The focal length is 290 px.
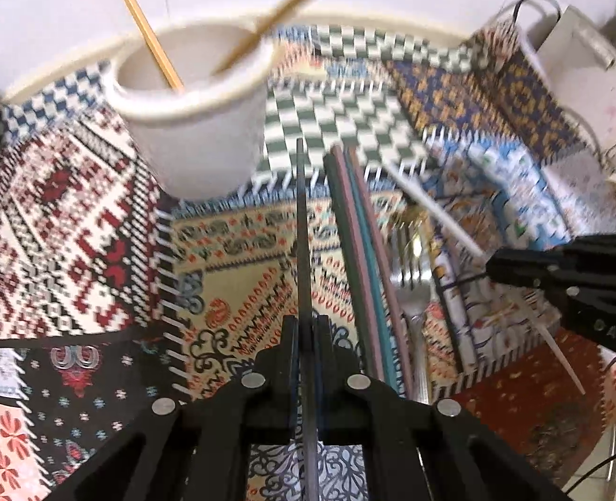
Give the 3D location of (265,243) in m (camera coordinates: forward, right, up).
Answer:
(0.178, -0.026, 0.004)

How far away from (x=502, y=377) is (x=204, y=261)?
226 millimetres

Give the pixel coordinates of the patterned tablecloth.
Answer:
(71,231)

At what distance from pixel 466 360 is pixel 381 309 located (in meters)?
0.075

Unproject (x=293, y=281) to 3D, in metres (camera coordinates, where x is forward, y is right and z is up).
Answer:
(0.172, -0.008, -0.018)

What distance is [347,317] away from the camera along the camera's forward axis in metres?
0.169

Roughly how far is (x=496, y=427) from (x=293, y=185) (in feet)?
0.769

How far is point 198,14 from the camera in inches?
8.22

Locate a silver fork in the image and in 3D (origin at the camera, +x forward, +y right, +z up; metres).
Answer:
[411, 288], at (0.174, 0.065, -0.024)

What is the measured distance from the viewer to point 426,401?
15.3cm

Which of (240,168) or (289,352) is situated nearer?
(289,352)

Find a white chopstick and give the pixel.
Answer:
(430, 205)

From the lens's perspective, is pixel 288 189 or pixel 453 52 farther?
pixel 453 52

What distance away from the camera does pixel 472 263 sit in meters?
0.195

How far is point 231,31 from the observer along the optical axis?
0.129 m

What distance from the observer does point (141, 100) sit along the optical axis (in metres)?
0.097

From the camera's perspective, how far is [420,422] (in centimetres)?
6.4

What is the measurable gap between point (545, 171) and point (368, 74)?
245 millimetres

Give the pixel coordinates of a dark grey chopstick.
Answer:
(302, 231)

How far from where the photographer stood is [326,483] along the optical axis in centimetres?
13.0

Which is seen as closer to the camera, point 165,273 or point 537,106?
point 165,273
